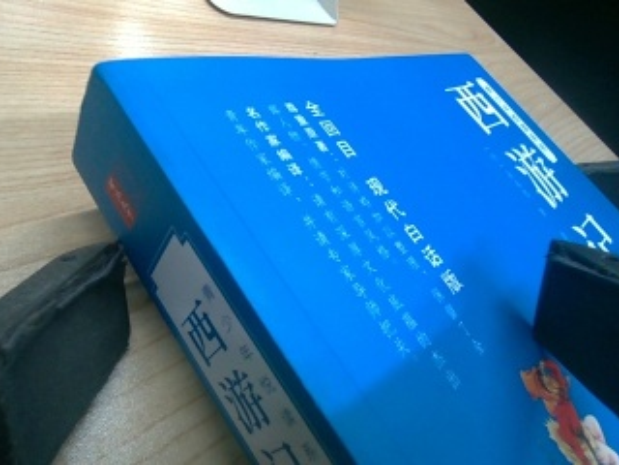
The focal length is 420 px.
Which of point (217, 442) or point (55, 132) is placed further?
point (55, 132)

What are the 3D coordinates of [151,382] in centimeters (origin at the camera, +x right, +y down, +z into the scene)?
(-3.5, 3.3, 9.1)

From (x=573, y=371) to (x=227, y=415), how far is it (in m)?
0.064

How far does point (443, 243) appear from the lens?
97 millimetres

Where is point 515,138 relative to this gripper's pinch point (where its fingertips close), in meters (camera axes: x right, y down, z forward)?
(0.073, -0.041, 0.047)

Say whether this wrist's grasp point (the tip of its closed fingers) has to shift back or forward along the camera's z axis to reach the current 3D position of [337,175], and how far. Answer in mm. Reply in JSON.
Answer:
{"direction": "back", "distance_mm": 22}

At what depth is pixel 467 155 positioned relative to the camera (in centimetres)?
12.3

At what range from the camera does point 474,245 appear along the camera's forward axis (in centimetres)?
10.2

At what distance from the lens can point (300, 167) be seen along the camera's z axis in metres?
0.082

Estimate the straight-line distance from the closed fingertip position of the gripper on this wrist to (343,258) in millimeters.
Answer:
42

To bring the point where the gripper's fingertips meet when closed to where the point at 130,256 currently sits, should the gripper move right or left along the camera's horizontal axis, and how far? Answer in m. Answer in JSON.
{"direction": "left", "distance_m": 0.038}

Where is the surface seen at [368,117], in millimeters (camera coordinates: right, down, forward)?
(15, -29, 108)

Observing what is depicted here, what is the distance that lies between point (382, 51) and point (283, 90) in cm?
19.5

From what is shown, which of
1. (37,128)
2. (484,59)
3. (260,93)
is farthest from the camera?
(484,59)

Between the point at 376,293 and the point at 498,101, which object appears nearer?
the point at 376,293

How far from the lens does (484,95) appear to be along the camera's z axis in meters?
0.170

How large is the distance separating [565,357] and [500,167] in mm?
72

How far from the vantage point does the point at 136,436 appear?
84mm

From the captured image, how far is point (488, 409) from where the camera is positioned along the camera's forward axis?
0.244 ft

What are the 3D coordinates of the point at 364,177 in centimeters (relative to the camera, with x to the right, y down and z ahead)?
(1.2, -1.2, 9.5)

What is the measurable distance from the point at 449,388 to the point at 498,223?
55 mm

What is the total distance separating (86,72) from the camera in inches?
5.09

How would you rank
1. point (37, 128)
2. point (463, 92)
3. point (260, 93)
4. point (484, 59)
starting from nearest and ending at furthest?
point (260, 93) → point (37, 128) → point (463, 92) → point (484, 59)

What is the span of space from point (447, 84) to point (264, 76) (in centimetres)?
9.0

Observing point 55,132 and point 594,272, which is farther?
point 55,132

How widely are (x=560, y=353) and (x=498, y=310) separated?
0.013 meters

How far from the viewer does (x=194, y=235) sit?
0.219 ft
